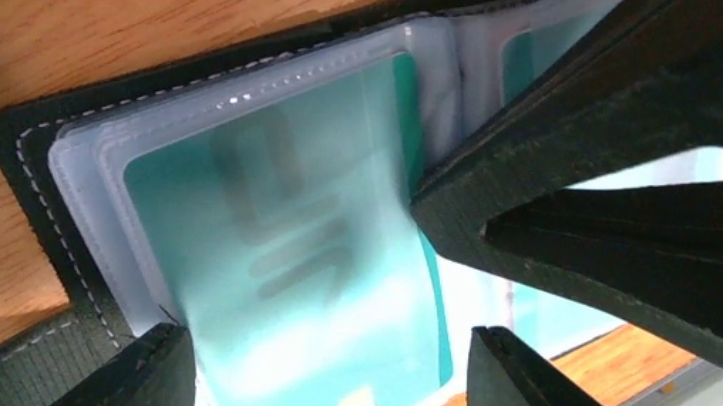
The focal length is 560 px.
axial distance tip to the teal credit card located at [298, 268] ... 1.3 cm.
